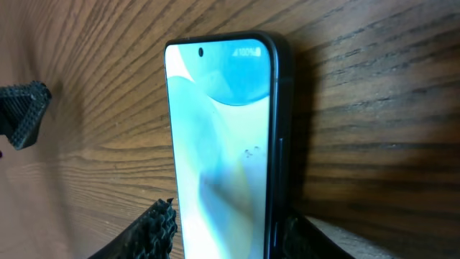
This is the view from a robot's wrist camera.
Do you know how far the fingertips are from the phone at <228, 69>?
A. 5.7 cm
B. 9.0 cm
A.

